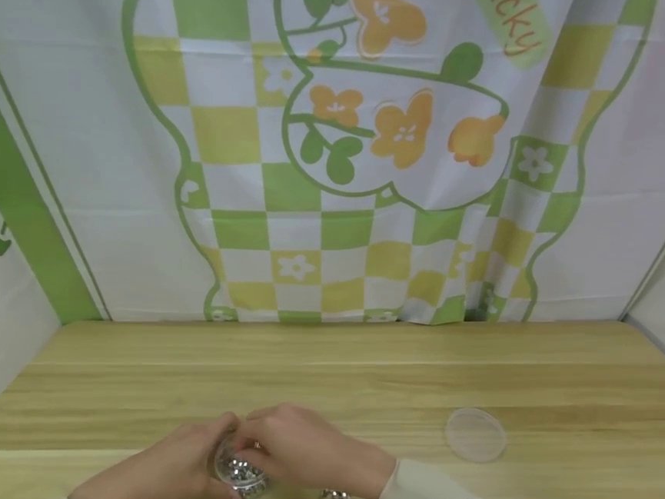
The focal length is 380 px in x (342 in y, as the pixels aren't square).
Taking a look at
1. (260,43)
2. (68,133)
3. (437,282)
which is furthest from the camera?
(437,282)

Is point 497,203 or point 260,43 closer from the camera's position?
point 260,43

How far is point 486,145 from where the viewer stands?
1.514 feet

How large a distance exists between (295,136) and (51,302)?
1.730 ft

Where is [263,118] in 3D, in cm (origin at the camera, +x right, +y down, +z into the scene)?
(-8.0, -16.9, 44.5)

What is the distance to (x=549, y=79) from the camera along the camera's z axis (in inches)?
18.34

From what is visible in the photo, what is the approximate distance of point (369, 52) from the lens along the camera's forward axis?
0.405 m

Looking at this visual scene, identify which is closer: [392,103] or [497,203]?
[392,103]

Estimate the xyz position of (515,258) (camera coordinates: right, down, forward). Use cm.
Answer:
(28.9, 1.7, 59.0)

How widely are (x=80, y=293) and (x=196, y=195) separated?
32.9 centimetres

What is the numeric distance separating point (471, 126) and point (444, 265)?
0.228m

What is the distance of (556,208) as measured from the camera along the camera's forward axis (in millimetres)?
535

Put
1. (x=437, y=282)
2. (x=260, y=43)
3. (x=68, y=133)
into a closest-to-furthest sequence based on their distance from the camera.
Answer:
1. (x=260, y=43)
2. (x=68, y=133)
3. (x=437, y=282)

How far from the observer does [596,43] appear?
0.423 metres

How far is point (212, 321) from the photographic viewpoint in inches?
26.13

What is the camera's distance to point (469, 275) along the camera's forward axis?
0.633 meters

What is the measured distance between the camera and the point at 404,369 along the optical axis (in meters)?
0.557

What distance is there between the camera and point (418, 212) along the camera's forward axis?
53.5 cm

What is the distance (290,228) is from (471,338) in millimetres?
366

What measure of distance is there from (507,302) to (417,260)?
7.85 inches

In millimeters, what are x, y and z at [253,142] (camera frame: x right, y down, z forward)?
(-95, -142, 456)

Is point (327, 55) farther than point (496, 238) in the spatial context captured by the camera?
No

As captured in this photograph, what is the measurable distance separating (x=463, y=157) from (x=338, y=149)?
15.8 centimetres
